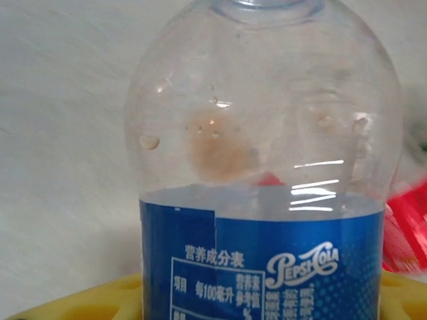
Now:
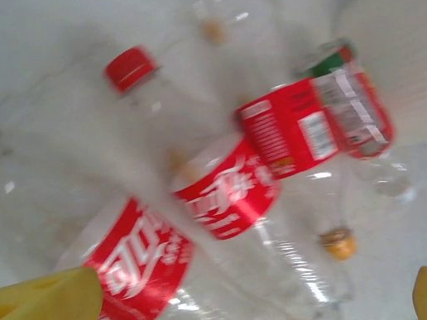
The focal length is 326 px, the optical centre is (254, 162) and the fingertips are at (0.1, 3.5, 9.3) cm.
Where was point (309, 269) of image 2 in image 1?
out of view
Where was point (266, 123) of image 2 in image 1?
[390, 224]
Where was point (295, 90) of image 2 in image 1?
[418, 191]
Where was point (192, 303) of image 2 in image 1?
out of view
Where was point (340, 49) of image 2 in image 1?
out of view
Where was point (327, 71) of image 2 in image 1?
out of view
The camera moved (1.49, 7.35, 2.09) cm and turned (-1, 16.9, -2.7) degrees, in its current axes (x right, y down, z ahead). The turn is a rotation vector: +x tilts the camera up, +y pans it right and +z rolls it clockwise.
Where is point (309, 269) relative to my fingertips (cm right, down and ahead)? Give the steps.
In image 1: out of view, so can't triangulate
Depth ≈ 24.9 cm
Right of the camera = (x - centre x) * depth / focal length = (309 - 254) * 24.9 / 326 = 4.2 cm
Down from the camera = (y - centre y) * depth / focal length = (269 - 162) * 24.9 / 326 = 8.2 cm
Offset = (right, down, depth) - fingertips = (4.2, 8.2, 24.9) - (0.1, 3.5, 9.3) = (4.1, 4.7, 15.6) cm
Would closing now pinch that exact spot? no
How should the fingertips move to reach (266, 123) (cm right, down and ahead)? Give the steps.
In image 1: (390, 224)
Lens distortion: small
With the camera's turn undone = (390, 224) rotated by (1, -16.9, 2.7) degrees = (284, 218)
Parallax in y = 218 - 123 = 95 px
Pixels from centre = 218 - 162 = 56 px
Depth = (focal length * move down - pixels from centre * move ahead) / parallax = (326 * 7.35 - 56 * 2.09) / 95 = (2396.1 - 117.04) / 95 = 2279.06 / 95 = 24.0 cm
Right of the camera = (x - centre x) * depth / focal length = (266 - 254) * 24.0 / 326 = 0.9 cm
Down from the camera = (y - centre y) * depth / focal length = (123 - 162) * 24.0 / 326 = -2.9 cm
Offset = (right, down, depth) - fingertips = (0.9, -2.9, 24.0) - (0.1, 3.5, 9.3) = (0.8, -6.4, 14.7) cm
Would closing now pinch that exact spot? no
